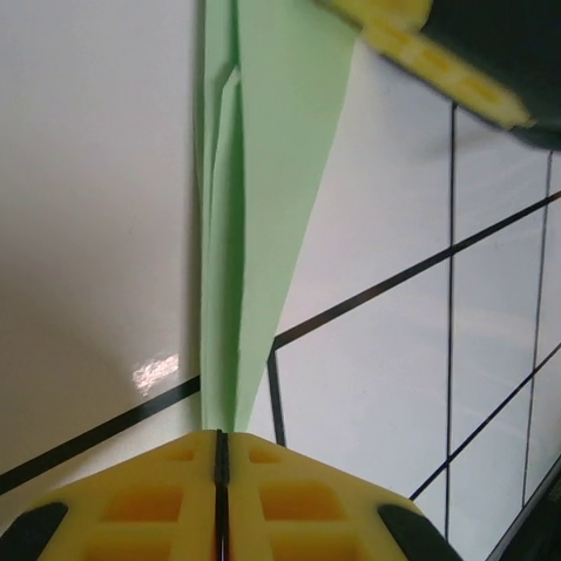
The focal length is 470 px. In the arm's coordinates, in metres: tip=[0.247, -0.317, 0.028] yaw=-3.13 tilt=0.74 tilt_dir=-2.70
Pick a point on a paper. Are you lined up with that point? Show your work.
Paper: pixel (277, 53)
Where the gripper would land if lowered straight down: (169, 419)
Gap right in the image ≈ 0.030 m
Gap up in the image ≈ 0.085 m
Image right, in the arm's axes = (cos(yaw), sin(yaw)) = (cos(-3.13), sin(-3.13)) = (-1.000, -0.012)
Image up, in the arm's axes = (-sin(yaw), cos(yaw)) = (0.012, -1.000)
Move = gap right × image right + gap up × image up = 0.030 × (-1.000, -0.012) + 0.085 × (0.012, -1.000) = (-0.029, -0.085) m
Target = tip + move = (0.247, -0.317) + (-0.029, -0.085) = (0.218, -0.402) m
Length of the move = √((-0.029)² + (-0.085)²) = 0.090 m
Lined up (within 0.02 m)? 0.090 ≥ 0.02, so no
